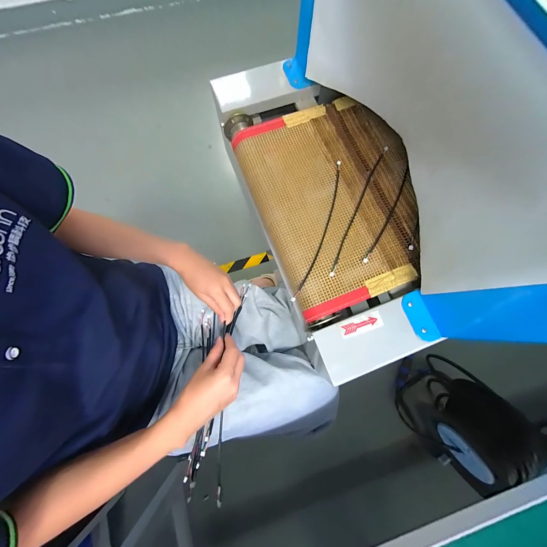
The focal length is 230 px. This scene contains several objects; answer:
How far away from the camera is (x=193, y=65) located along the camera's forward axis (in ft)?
5.398

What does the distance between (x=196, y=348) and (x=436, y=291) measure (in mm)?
444

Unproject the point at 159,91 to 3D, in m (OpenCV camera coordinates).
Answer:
(-0.837, -1.329, 1.710)

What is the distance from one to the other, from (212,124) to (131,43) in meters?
0.644

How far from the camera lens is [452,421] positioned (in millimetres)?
715

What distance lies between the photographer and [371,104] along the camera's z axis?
0.407 m

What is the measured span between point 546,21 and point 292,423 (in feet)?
1.893

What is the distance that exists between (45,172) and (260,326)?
394mm

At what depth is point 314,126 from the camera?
0.473 meters

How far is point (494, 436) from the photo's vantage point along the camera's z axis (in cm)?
63.3

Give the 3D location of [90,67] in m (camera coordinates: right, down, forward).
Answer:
(-1.232, -1.391, 1.573)

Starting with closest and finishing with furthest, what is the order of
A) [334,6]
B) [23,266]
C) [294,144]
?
[23,266] < [334,6] < [294,144]

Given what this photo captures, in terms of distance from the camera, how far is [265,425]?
1.375ft

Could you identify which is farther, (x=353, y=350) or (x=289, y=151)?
(x=289, y=151)

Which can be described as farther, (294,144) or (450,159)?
(294,144)

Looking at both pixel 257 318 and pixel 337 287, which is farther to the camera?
pixel 257 318

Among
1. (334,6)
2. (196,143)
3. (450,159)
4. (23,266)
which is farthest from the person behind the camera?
(196,143)

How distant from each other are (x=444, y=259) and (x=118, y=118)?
2.334 metres

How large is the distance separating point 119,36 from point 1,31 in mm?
630

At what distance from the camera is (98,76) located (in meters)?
1.609

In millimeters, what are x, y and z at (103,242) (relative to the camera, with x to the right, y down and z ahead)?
(-252, -45, 347)

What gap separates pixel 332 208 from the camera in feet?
1.416

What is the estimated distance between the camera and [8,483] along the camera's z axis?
196mm
